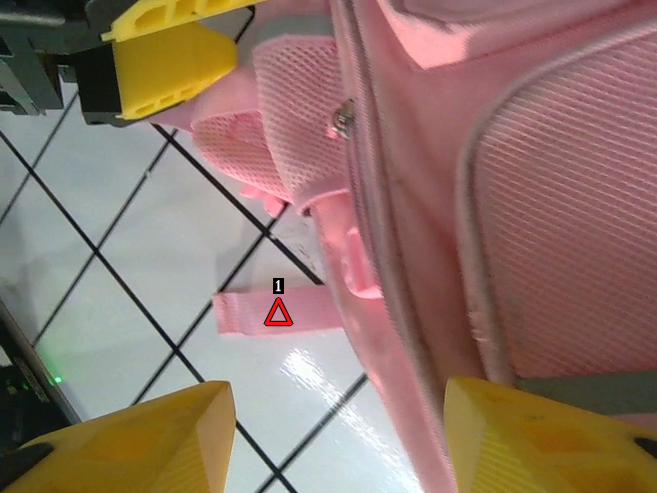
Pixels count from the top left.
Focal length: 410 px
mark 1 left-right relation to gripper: left
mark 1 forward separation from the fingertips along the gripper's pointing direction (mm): 127
